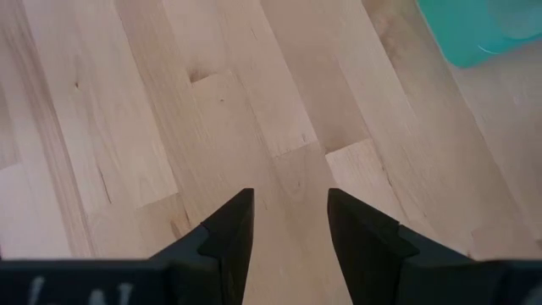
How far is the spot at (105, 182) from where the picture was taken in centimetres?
26.8 centimetres.
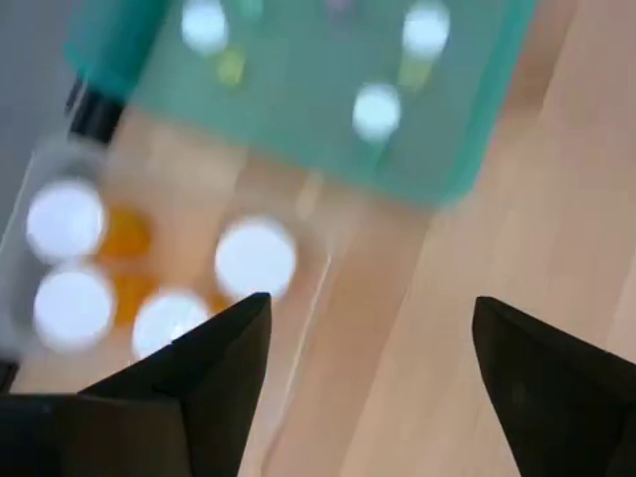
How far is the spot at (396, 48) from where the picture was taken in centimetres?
32.9 centimetres.
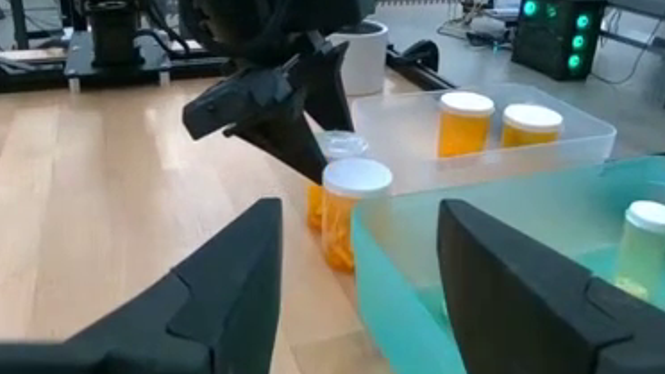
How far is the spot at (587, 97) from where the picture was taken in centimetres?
317.5 centimetres.
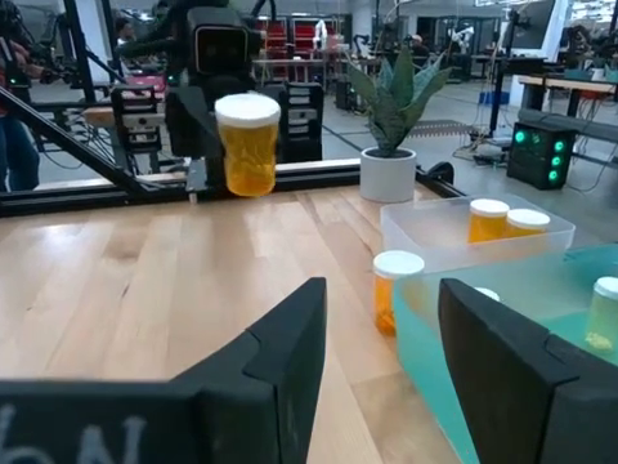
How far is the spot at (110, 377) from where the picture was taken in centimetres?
36.0 centimetres.
